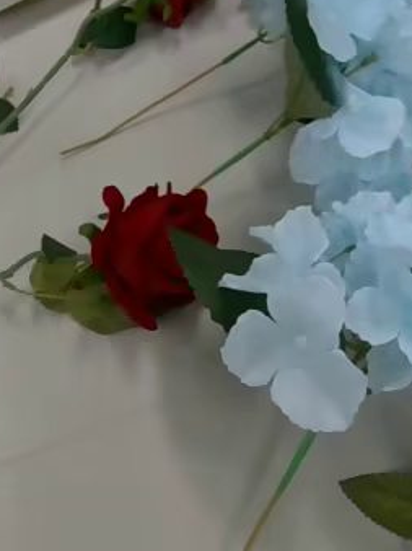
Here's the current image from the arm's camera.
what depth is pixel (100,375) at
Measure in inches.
15.6 in, roughly.
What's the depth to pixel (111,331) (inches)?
Roughly 16.2 in.
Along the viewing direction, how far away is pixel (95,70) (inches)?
I'd say 22.7 in.
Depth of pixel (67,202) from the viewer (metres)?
Roughly 0.493 m.
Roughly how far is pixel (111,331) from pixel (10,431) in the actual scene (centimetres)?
Approximately 9.1 cm.
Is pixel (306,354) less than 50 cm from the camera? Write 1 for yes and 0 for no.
1
